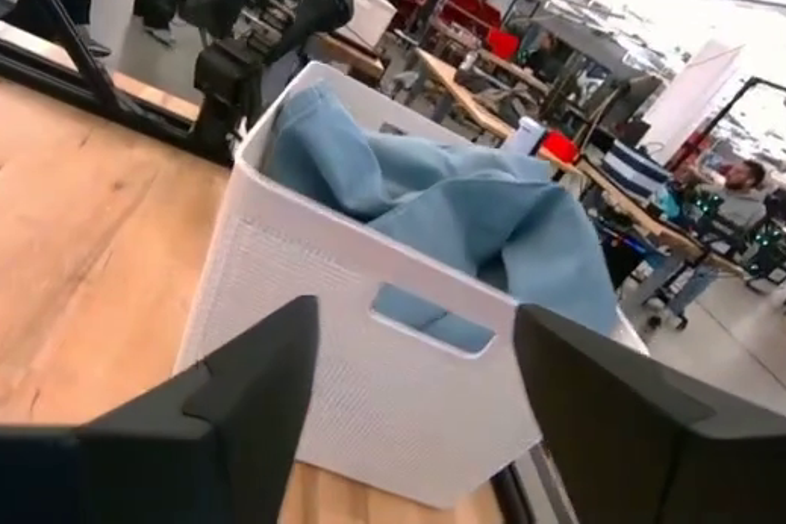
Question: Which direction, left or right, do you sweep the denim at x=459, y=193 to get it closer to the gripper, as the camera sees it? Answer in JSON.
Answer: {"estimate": "left"}

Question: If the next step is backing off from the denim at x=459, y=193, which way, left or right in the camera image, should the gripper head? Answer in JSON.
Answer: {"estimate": "left"}

